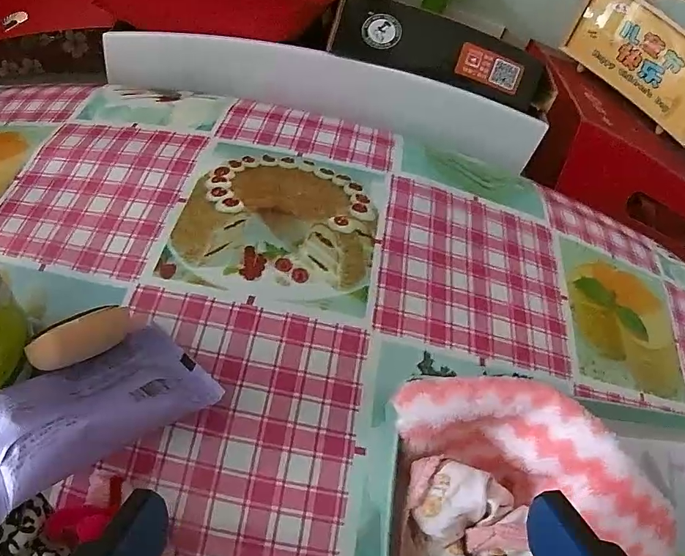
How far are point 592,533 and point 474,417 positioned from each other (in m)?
0.081

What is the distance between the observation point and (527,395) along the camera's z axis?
0.152 meters

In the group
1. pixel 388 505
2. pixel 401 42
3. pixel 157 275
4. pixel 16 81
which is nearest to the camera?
pixel 388 505

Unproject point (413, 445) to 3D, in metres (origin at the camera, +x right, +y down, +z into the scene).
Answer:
(0.027, 0.063, 0.161)

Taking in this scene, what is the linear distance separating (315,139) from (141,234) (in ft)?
0.455

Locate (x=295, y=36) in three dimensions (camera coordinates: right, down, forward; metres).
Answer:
(-0.039, -0.210, 0.347)

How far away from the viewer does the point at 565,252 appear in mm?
300

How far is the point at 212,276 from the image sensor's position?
0.750ft

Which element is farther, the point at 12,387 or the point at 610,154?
the point at 610,154

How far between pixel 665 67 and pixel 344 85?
0.397 metres

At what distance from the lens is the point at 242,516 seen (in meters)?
0.160

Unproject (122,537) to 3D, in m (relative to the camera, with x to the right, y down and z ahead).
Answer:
(-0.046, 0.051, 0.073)

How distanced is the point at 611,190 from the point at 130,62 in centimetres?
49.0

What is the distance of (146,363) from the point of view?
180mm

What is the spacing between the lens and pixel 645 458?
20.7 cm

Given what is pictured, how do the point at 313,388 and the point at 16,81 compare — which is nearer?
the point at 313,388

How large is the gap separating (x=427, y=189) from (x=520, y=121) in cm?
13.7

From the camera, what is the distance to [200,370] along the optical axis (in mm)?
178

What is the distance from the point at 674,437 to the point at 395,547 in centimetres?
20.2

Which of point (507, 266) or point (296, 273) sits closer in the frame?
point (296, 273)

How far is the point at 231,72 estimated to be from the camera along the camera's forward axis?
1.180ft

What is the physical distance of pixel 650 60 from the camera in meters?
0.409

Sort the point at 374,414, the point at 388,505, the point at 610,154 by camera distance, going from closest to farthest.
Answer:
1. the point at 388,505
2. the point at 374,414
3. the point at 610,154
